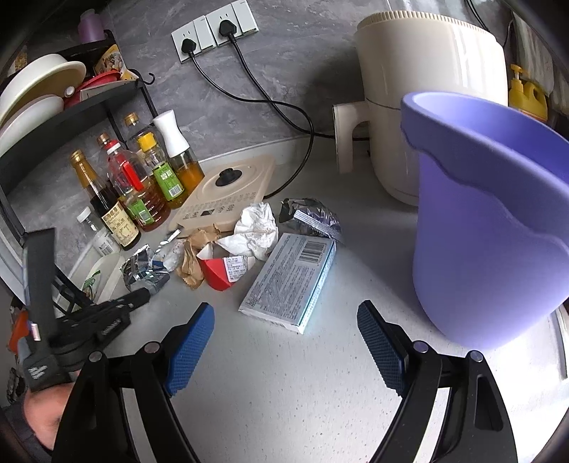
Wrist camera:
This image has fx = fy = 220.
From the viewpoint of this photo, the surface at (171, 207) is 45.1 cm away.
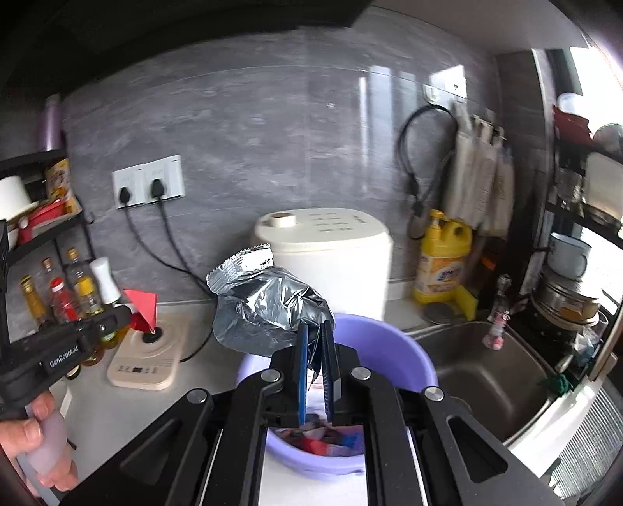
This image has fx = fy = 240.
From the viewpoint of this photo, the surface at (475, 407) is 42.0 cm away.
